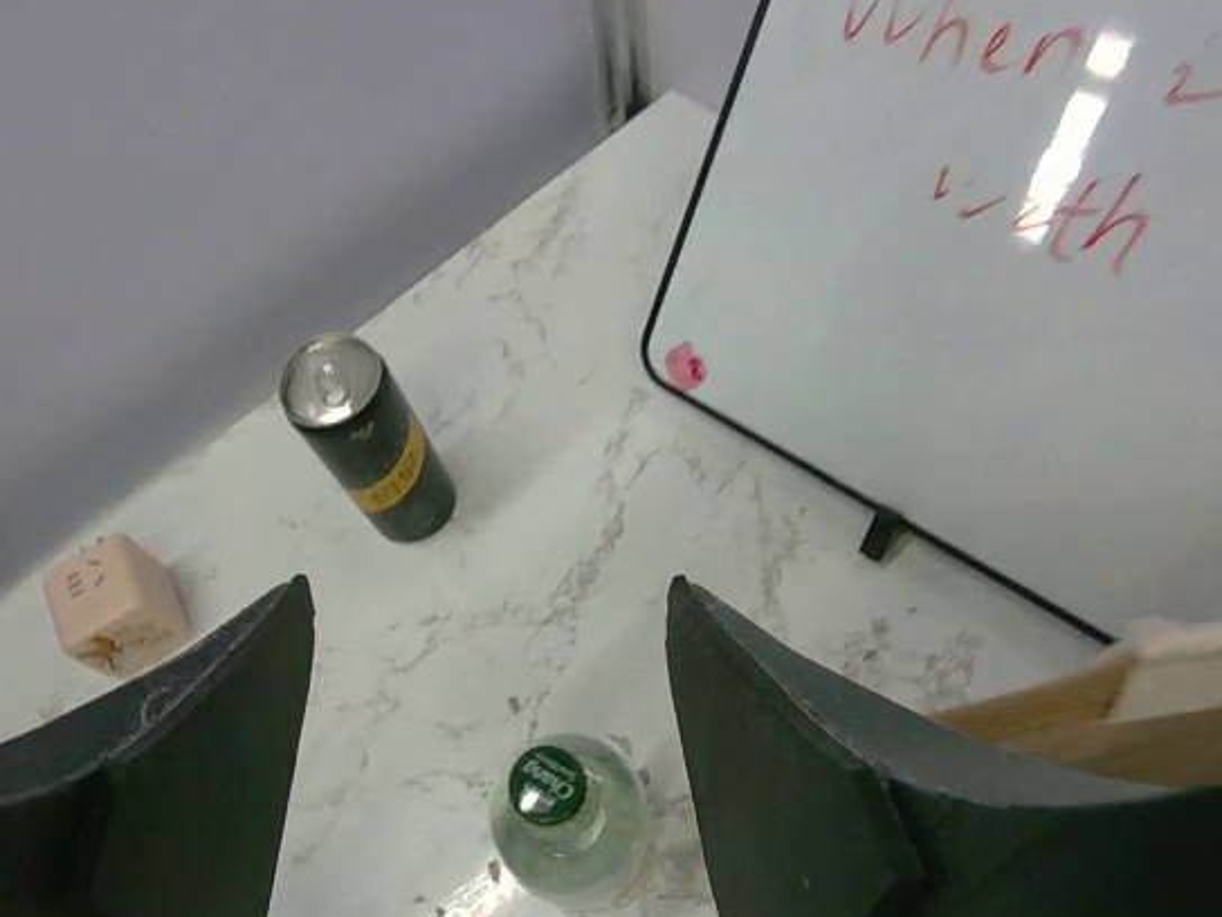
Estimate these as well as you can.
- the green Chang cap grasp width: 2.6 cm
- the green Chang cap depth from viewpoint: 29.9 cm
